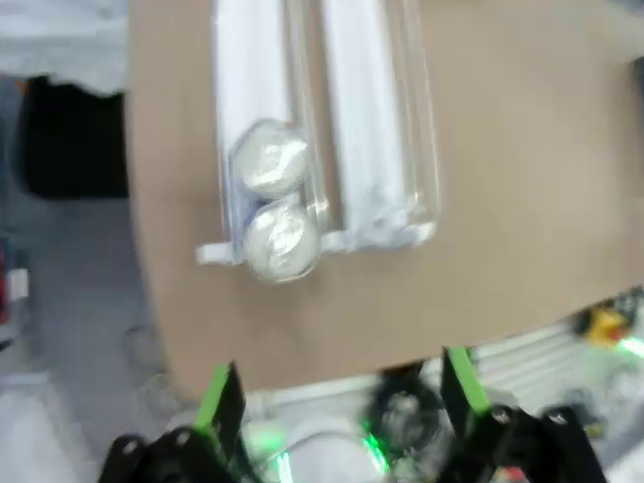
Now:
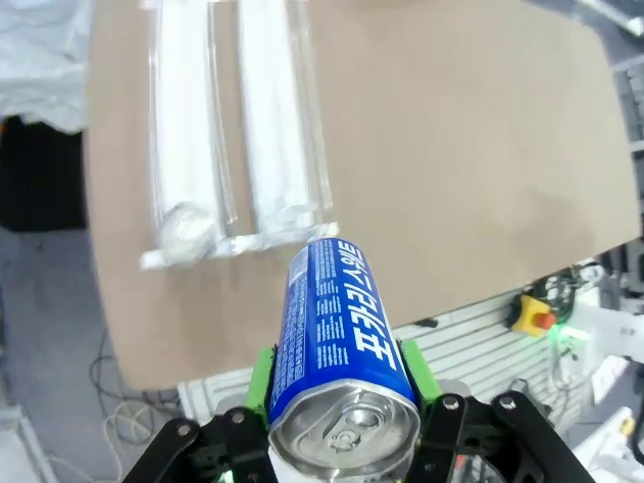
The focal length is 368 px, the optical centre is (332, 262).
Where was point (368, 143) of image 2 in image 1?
[474, 131]
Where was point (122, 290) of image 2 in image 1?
[175, 288]
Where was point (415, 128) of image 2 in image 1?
[522, 119]
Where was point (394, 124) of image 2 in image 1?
[501, 112]
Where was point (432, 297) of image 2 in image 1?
[521, 311]
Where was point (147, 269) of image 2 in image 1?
[207, 263]
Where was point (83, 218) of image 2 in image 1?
[122, 185]
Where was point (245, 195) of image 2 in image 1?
[333, 181]
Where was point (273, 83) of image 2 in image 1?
[370, 48]
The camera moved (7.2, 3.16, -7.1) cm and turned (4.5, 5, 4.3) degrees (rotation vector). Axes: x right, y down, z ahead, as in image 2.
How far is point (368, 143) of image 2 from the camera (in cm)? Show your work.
In image 1: (474, 131)
Lens distortion: too large to triangulate
Depth ≈ 49.7 cm
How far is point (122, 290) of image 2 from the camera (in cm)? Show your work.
In image 1: (175, 288)
Lens distortion: too large to triangulate
Depth ≈ 40.4 cm
